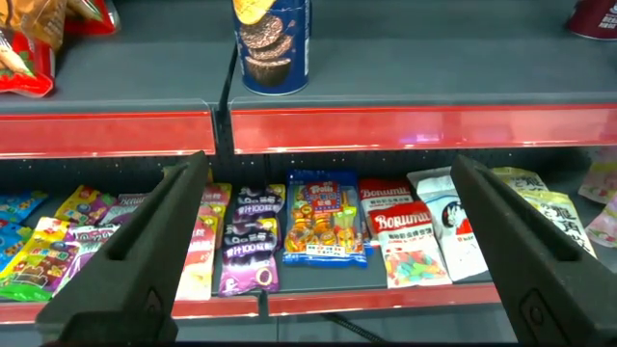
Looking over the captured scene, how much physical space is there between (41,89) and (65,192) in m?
0.547

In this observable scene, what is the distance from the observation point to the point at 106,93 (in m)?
0.297

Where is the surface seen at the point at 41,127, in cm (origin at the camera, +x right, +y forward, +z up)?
(-23.8, 28.5, 4.8)

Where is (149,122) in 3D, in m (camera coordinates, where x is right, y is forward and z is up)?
(-0.140, 0.284, 0.051)

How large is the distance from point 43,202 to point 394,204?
30.82 inches

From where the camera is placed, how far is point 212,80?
31.7cm

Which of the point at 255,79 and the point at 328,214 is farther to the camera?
the point at 328,214

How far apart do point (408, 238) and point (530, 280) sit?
0.568 m

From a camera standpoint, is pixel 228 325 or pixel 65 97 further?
pixel 228 325

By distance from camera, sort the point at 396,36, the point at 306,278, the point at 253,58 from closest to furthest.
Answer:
the point at 253,58 < the point at 396,36 < the point at 306,278

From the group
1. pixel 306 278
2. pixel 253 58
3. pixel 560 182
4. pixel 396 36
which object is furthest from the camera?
pixel 560 182

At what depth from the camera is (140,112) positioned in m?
0.282

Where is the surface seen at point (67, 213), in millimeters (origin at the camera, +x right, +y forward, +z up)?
(-506, 669, -70)

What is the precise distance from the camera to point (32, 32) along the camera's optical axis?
1.045 feet

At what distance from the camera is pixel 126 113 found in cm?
28.2

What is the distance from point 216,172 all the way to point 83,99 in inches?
17.95

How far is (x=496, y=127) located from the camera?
297mm

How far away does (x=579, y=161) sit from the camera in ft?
2.573

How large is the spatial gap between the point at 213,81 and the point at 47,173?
654 mm

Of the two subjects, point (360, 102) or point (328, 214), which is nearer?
point (360, 102)

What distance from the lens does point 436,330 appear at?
0.914 metres

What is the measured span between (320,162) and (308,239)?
0.650 ft

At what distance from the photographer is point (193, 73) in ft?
1.069
